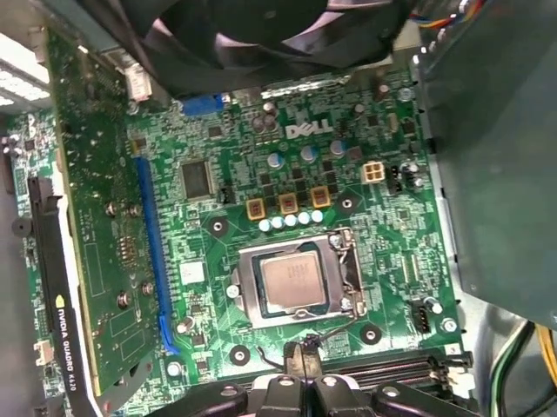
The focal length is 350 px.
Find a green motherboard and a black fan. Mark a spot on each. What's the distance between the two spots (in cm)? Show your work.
Green motherboard: at (305, 173), depth ≈ 19.8 cm
Black fan: at (202, 47), depth ≈ 12.8 cm
Difference across the image ≈ 5.9 cm
Depth difference = 19.8 - 12.8 = 7.0 cm
Straight-line distance = √(difference across the image² + depth difference²) = √(5.9² + 7.0²) = 9.2 cm
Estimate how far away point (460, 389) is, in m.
0.175
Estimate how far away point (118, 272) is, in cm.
15.4
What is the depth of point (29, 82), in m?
0.177
